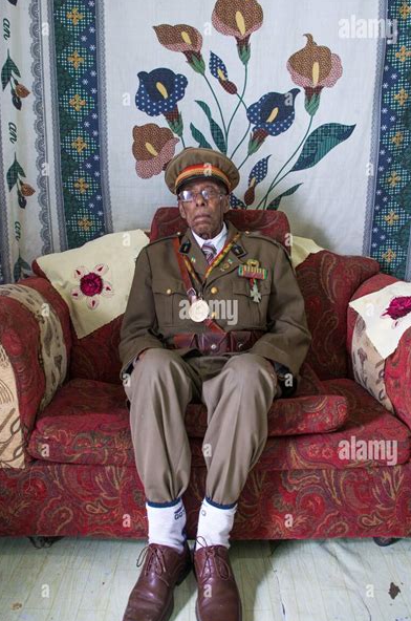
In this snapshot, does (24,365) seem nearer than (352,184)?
Yes

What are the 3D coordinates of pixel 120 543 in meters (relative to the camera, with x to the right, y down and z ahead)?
(-0.26, 0.72, 1.74)

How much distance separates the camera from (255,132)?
2373mm

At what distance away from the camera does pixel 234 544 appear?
5.68 feet

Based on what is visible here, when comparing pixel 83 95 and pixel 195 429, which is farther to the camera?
pixel 83 95

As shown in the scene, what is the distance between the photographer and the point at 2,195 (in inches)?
94.5

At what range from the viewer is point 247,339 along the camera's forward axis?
185cm

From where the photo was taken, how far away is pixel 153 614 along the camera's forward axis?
54.3 inches

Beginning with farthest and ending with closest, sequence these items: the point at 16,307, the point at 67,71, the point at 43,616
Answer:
the point at 67,71 → the point at 16,307 → the point at 43,616

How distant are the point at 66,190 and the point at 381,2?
56.9 inches

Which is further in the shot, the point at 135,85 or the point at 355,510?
the point at 135,85

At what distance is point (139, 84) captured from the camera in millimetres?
2335

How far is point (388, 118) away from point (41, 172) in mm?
1434

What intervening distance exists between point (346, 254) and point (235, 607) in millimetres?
1542

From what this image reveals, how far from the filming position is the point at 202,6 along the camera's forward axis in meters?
2.29

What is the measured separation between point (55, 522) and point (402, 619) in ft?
3.20

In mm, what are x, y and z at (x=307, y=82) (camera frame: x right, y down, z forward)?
(410, -912, 2331)

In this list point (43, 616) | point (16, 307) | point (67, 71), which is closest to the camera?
point (43, 616)

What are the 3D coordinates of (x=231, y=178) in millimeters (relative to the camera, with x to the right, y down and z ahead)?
(90, -460, 2024)

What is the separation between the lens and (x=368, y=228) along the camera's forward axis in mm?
2426

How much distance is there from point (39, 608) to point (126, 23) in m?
2.08

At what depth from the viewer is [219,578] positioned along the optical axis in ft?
4.76

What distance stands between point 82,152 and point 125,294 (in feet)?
2.16
